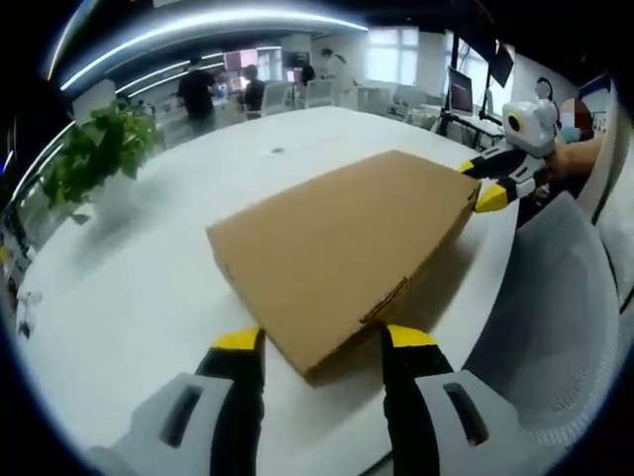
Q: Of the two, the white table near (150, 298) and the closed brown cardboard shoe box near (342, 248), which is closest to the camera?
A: The closed brown cardboard shoe box
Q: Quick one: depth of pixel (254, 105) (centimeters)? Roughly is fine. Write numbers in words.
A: Two hundred eighteen centimetres
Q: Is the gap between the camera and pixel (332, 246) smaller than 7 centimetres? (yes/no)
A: No
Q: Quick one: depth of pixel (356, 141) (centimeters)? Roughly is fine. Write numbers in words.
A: Sixty-one centimetres
